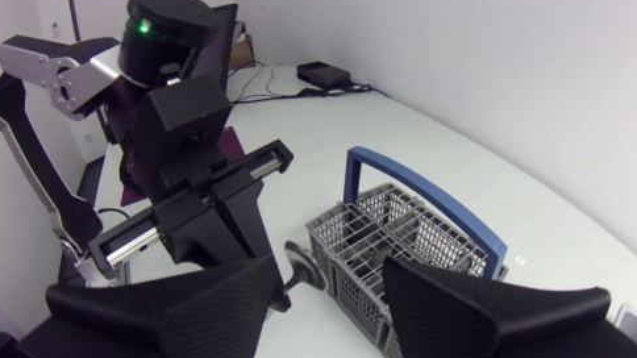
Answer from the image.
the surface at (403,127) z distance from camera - 83 centimetres.
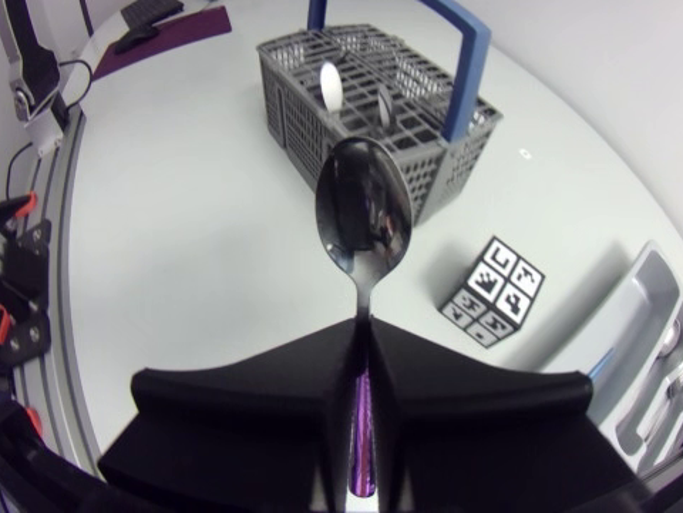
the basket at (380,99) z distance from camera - 21 centimetres.
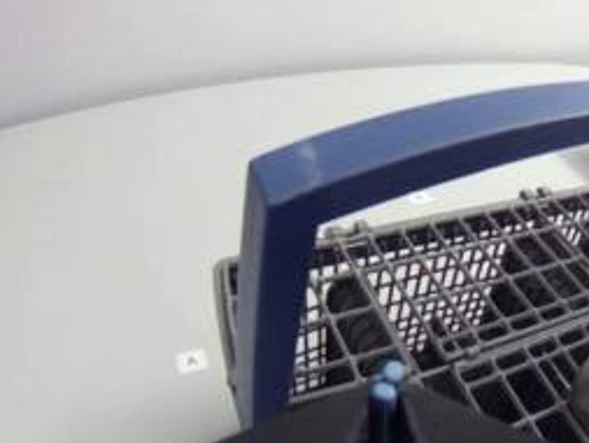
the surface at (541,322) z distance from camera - 18 centimetres.
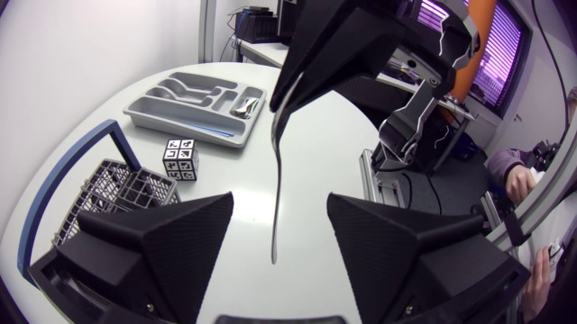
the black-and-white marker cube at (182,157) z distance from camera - 34 centimetres.
